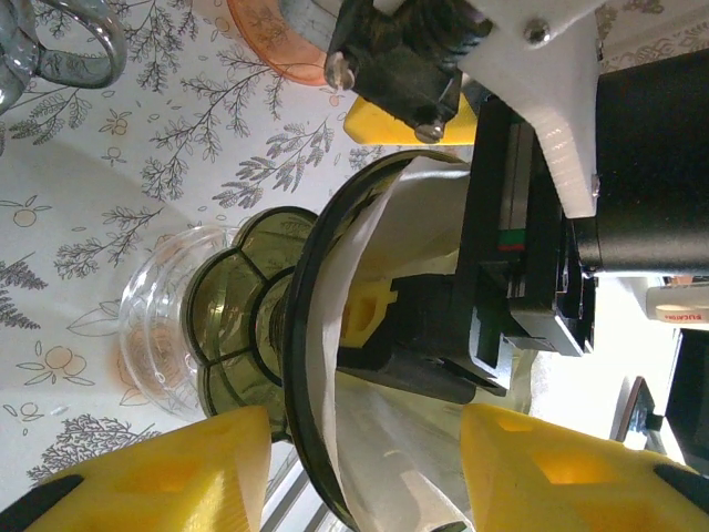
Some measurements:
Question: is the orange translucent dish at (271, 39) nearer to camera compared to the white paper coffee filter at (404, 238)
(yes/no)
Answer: No.

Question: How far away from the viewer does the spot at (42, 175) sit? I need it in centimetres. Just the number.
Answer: 20.3

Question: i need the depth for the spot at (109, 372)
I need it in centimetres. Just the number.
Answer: 21.6

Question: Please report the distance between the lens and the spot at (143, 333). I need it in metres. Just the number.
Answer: 0.227

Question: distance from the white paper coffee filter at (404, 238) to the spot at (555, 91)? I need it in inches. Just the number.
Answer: 2.5

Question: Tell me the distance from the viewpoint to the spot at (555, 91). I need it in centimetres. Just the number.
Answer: 7.6

